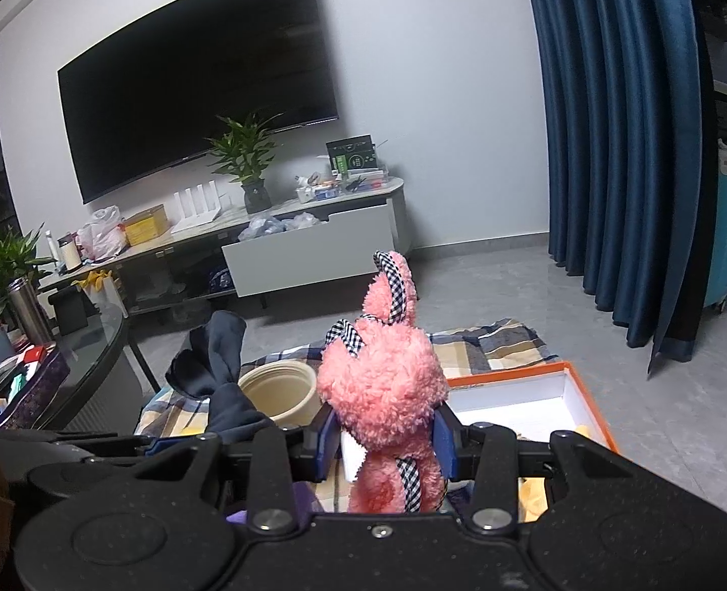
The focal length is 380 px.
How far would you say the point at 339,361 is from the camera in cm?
13.8

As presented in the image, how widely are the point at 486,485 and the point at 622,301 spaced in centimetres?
117.4

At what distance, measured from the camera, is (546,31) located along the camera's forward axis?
3.437ft

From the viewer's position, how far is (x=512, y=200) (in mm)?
1570

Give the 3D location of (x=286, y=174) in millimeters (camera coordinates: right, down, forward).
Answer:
(-339, -527, 1549)

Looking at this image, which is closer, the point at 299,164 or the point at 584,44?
the point at 584,44

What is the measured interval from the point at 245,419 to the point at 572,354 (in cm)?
101.8

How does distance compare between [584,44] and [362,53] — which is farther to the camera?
[362,53]

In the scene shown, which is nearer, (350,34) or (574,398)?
(574,398)

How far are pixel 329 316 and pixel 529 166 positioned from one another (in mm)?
1088

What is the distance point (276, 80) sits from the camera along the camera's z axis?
51.67 inches

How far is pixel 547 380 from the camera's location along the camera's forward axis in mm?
350

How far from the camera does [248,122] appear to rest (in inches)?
52.14

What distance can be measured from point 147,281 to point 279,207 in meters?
0.69

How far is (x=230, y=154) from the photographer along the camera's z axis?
1275 mm

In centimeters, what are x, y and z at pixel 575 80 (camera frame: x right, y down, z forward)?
(73.4, -78.0, 100.7)

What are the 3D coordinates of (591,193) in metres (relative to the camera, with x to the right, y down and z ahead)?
(0.768, -0.359, 1.069)

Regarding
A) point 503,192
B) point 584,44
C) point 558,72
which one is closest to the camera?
point 584,44

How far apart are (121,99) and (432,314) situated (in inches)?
66.72

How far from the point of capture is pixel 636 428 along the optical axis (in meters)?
0.66

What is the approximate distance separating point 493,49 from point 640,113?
81.3 cm

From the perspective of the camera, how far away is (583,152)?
43.79 inches

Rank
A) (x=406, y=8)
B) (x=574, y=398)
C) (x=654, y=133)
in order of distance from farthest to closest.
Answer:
(x=406, y=8) > (x=654, y=133) > (x=574, y=398)
